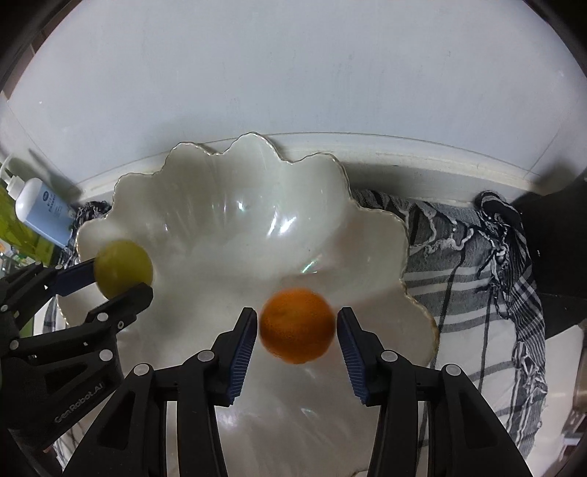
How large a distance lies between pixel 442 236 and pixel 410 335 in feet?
0.40

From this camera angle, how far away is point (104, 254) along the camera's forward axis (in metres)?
0.12

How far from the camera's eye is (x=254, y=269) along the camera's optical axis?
180mm

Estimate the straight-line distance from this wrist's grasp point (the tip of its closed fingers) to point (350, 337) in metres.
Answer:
0.04

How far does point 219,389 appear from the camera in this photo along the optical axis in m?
0.06

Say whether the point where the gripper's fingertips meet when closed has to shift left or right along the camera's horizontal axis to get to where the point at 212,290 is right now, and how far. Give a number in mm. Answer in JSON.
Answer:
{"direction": "left", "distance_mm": 71}

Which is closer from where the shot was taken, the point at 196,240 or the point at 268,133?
the point at 268,133

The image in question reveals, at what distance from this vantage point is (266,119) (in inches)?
6.08

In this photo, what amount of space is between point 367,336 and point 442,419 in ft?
0.16

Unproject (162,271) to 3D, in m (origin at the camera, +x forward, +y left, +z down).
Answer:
(0.181, 0.123, 0.018)

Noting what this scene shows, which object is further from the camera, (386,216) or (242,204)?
(242,204)

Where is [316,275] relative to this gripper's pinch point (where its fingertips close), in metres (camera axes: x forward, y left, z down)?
(0.034, -0.013, -0.020)

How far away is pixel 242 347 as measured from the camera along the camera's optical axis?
87mm

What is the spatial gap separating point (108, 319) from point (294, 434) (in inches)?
5.61

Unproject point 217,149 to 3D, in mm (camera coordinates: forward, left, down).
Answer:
(172, 68, -89)

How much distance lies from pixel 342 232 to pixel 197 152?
0.433 ft

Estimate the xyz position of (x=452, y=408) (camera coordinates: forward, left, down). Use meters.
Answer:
(0.044, -0.048, 0.048)

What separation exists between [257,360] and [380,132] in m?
0.21

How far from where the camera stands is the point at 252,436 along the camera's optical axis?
126mm

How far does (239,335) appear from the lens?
92 mm

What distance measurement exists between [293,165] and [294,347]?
4.66 inches

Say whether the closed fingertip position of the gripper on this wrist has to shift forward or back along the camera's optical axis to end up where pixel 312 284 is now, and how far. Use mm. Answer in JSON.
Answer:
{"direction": "forward", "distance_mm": 35}

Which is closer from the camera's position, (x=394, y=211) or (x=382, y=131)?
(x=382, y=131)

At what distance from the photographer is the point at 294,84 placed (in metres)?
0.12

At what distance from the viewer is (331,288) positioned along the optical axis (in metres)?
0.15

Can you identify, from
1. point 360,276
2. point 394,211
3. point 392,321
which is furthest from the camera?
point 394,211

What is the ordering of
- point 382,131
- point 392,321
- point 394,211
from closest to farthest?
point 392,321 → point 382,131 → point 394,211
